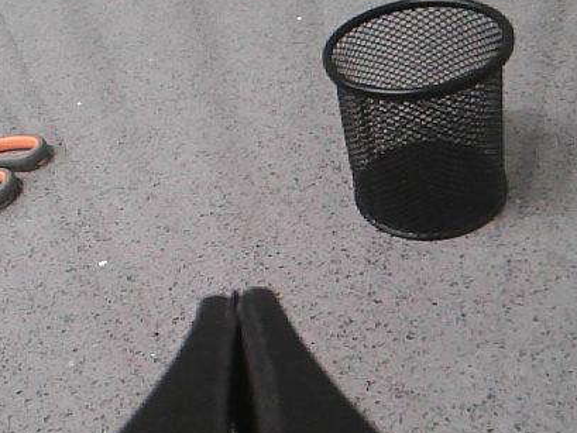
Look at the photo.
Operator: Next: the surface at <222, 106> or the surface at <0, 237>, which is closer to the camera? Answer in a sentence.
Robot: Of the surface at <222, 106> and the surface at <0, 237>, the shallower in depth is the surface at <0, 237>.
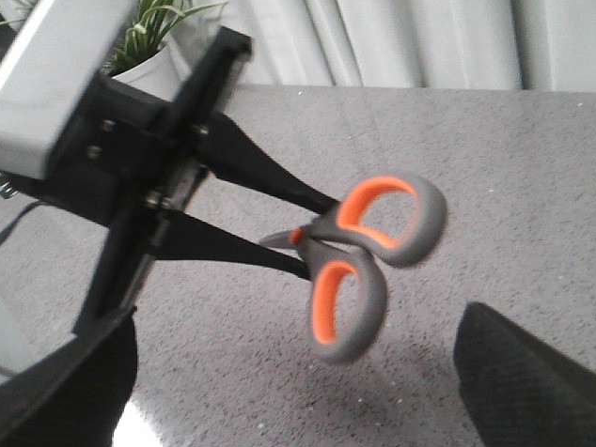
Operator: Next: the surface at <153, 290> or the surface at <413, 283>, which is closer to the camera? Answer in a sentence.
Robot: Of the surface at <153, 290> and the surface at <413, 283>, the shallower in depth is the surface at <413, 283>.
